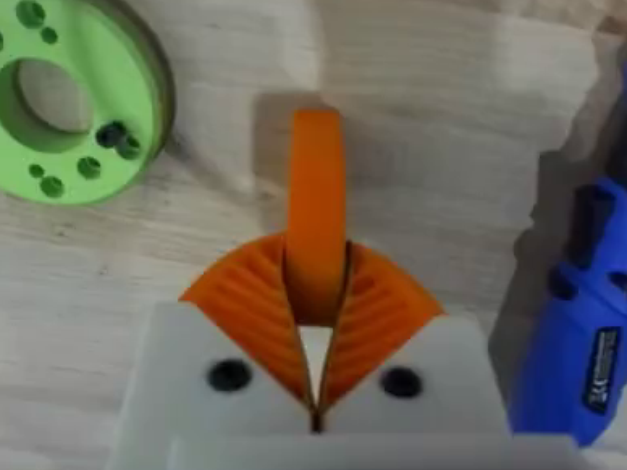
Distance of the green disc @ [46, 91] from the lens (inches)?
9.3
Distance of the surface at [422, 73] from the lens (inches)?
9.2
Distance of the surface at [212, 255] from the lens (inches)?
11.0
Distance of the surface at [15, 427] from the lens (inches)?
13.7
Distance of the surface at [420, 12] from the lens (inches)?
8.7
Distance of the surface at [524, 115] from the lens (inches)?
9.5
